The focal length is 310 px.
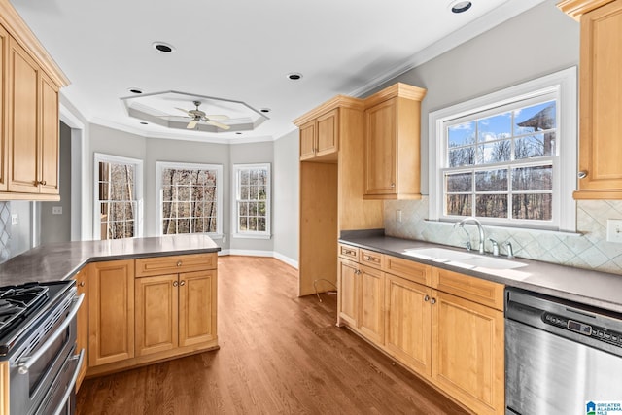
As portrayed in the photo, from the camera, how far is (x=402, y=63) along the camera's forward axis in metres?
3.21

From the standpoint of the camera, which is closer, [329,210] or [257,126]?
[329,210]

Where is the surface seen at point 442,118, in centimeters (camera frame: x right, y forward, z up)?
(123, 286, 84)

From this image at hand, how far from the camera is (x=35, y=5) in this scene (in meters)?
2.28

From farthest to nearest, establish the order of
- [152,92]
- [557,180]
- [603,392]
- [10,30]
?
[152,92] → [557,180] → [10,30] → [603,392]

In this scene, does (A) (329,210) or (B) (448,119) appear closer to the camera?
(B) (448,119)

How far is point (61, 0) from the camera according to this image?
2.23m

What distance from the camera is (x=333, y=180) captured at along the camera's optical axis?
15.0 feet

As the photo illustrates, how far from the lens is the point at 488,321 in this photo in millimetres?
1786

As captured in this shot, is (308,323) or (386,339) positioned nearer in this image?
(386,339)

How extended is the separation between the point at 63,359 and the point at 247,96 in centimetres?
364

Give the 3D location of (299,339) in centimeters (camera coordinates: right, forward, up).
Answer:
(-11, 301, -130)

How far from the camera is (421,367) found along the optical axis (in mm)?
2250

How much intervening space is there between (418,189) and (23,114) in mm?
3133

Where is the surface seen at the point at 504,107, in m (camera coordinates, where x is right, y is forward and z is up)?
(1.53, 2.41, 0.79)

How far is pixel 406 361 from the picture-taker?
7.81 feet

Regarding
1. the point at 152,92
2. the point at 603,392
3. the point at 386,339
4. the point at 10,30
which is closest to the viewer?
the point at 603,392

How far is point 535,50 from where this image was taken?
2158 millimetres

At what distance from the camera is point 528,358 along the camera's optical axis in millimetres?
1587

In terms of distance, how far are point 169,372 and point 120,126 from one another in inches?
197

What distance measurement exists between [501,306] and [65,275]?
99.7 inches

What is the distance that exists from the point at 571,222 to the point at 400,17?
1.92 meters

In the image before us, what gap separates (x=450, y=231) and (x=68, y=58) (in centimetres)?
419
